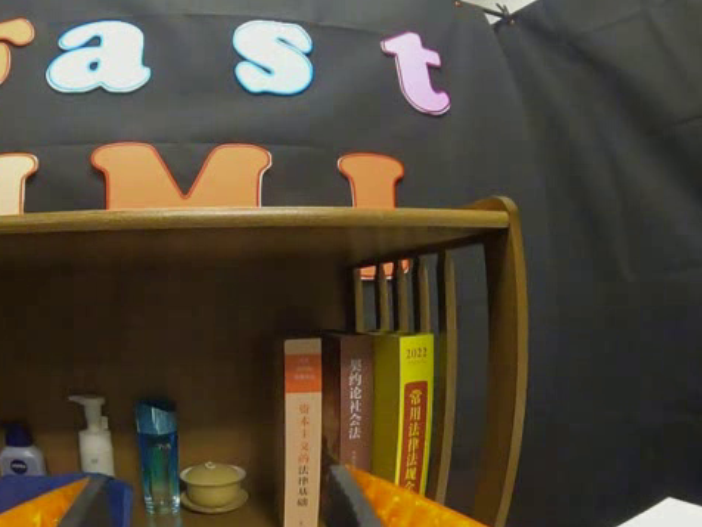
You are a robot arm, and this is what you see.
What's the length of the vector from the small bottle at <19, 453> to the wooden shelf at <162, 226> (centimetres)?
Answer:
46.3 cm.
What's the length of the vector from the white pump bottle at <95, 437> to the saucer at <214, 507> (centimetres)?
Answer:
19.0 cm.
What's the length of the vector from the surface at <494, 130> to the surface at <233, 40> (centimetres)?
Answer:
74.3 cm.
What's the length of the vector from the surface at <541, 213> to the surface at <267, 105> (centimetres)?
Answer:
80.1 cm.
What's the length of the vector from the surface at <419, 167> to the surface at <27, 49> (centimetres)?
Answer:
97.8 cm.
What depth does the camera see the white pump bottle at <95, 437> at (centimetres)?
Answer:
51.7 cm.
